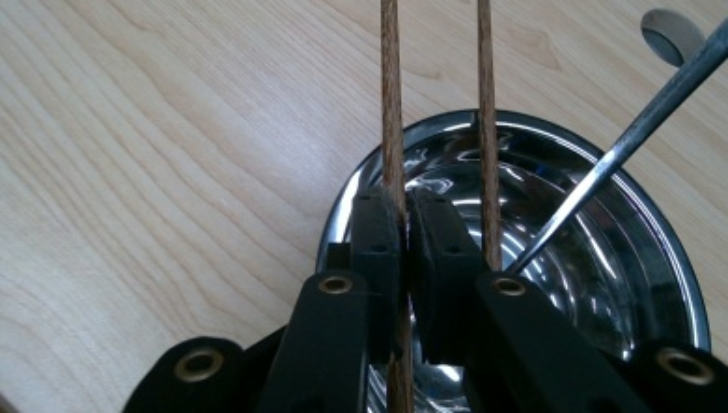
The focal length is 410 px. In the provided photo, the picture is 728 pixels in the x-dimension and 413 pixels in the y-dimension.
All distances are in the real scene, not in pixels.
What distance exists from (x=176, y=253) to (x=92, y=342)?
4.3cm

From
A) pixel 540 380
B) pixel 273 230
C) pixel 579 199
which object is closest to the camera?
pixel 540 380

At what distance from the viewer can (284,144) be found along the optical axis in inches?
7.55

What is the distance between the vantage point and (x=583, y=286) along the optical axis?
169 mm

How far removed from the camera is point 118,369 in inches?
5.87

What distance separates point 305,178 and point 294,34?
0.270 feet

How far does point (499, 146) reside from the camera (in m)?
0.16

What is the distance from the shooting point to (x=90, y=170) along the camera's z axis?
17.2 cm

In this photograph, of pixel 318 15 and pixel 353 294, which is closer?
pixel 353 294

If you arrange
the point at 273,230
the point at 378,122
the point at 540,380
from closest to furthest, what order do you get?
the point at 540,380 → the point at 273,230 → the point at 378,122

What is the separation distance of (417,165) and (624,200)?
82mm

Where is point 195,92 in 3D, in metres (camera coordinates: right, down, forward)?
(-0.080, -0.054, 0.193)

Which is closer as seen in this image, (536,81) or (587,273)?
(587,273)

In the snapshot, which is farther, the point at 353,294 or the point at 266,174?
the point at 266,174

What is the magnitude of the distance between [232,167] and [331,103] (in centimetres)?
5.8

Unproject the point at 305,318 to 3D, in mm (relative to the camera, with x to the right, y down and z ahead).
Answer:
(-9, 18, 64)

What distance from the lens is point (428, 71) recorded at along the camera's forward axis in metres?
0.22

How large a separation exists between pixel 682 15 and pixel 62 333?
396 mm

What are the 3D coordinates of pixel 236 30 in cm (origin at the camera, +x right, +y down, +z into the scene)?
(-6.6, -9.0, 20.8)

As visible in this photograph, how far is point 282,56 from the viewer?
0.21 m

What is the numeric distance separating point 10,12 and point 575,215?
0.887 ft

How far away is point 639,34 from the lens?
26.1cm

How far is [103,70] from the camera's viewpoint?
18.8 cm
